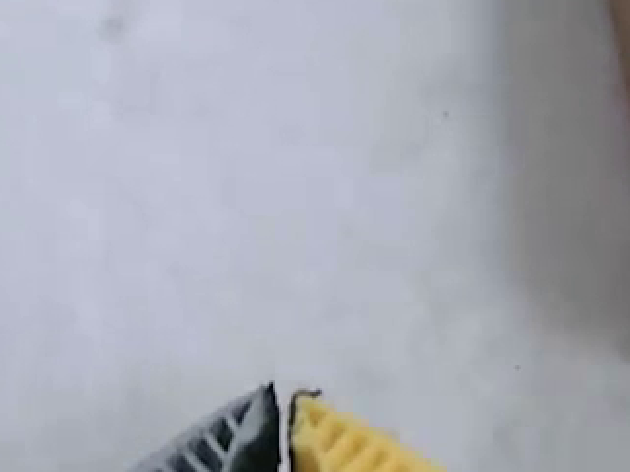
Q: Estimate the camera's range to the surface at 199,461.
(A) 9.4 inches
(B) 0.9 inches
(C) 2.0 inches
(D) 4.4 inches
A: D
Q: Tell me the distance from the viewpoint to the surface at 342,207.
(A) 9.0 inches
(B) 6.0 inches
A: A
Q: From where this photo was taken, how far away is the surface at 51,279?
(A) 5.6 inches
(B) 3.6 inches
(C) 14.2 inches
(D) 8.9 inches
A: D
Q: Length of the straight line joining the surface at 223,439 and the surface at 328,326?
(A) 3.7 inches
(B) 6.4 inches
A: A
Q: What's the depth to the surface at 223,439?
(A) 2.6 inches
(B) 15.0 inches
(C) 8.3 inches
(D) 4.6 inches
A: D
